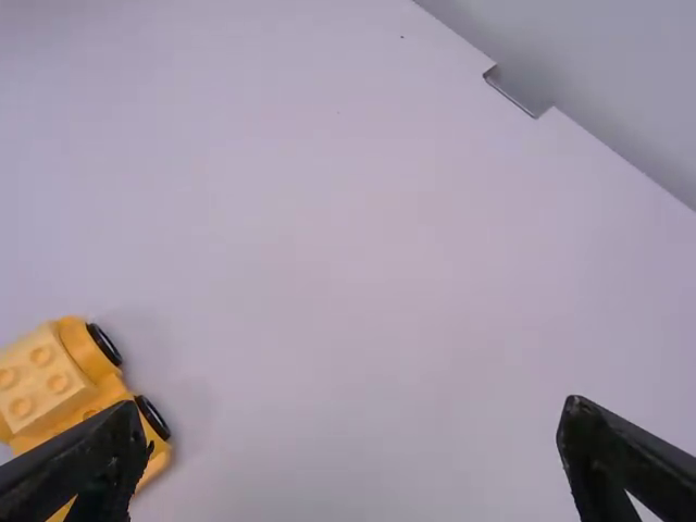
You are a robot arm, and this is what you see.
the small grey notch @ <513, 97> left or right of hand:
Right
side offset the studded block @ <38, 381>:
Left by 140 mm
the yellow car @ <83, 346> left/right of gripper:
Left
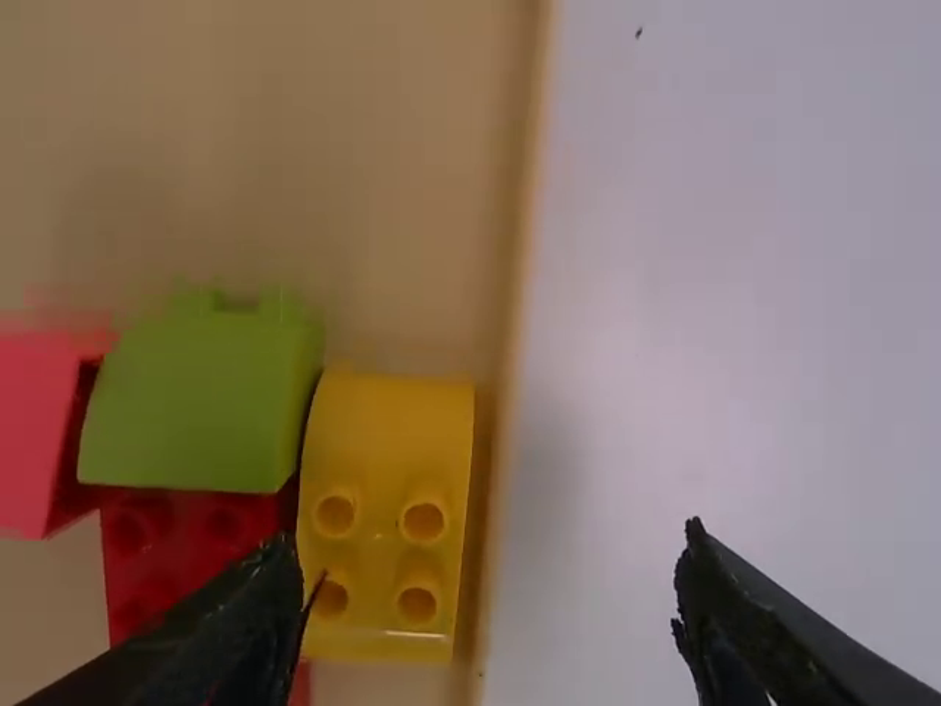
the yellow block @ <391, 514> left or right of hand:
Left
side offset the studded red block @ <183, 552>:
Left by 56 mm
the green block @ <199, 390> left/right of gripper:
Left
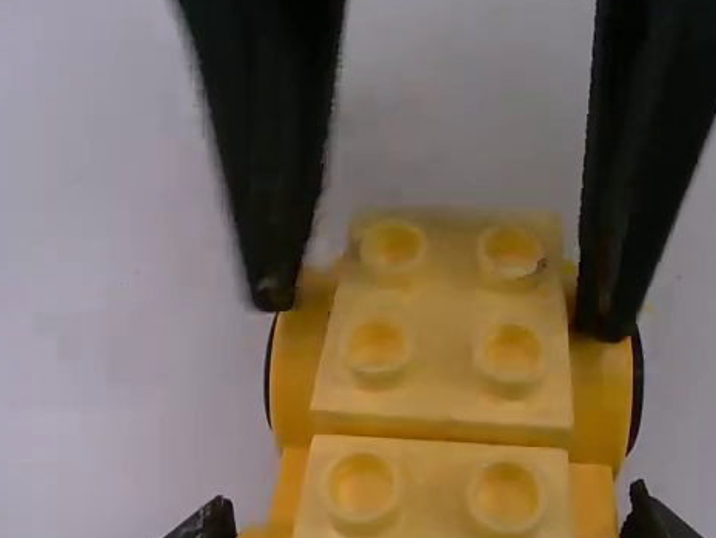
side offset the studded yellow car @ <441, 346>:
Right by 3 mm
